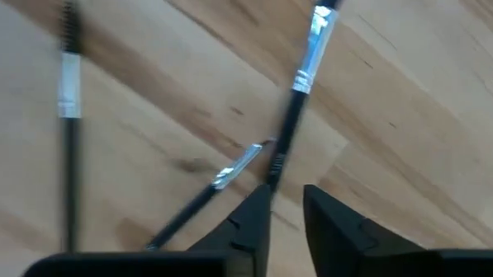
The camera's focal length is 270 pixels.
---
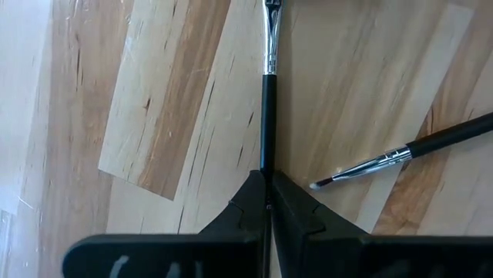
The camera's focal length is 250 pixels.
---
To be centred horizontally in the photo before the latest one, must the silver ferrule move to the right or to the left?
Right

